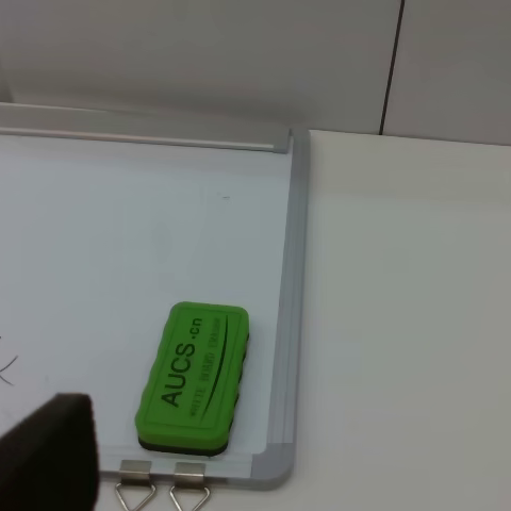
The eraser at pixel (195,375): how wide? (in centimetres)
5.9 centimetres

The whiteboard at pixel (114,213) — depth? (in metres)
0.548 metres

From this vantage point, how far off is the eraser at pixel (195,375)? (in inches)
16.6 inches

